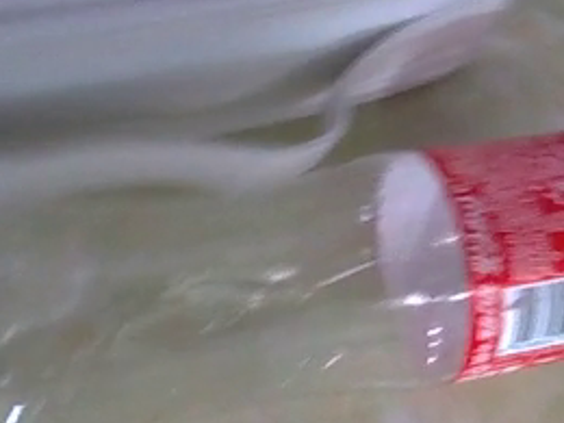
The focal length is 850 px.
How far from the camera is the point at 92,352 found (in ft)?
0.616

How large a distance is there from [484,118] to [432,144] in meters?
0.021

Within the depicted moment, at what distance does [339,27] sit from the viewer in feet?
0.635

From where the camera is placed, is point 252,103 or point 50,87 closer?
point 50,87

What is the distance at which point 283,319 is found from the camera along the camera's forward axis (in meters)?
0.195

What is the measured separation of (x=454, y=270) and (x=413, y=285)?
10 mm

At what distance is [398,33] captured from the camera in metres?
0.205

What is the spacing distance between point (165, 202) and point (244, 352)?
38 millimetres

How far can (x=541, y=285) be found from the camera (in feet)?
0.629

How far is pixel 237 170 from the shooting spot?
192 millimetres

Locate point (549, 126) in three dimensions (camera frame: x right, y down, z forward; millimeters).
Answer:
(88, -28, 274)

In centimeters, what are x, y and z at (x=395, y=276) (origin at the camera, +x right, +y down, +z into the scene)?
(2.6, 1.5, 19.3)

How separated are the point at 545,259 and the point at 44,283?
11.1cm

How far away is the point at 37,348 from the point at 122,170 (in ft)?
0.136

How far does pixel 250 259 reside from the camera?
19.5 cm

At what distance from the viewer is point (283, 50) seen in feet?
0.639

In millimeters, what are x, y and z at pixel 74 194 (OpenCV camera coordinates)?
(-44, -3, 188)

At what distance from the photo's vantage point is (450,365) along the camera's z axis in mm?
197

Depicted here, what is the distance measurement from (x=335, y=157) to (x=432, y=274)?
76 mm
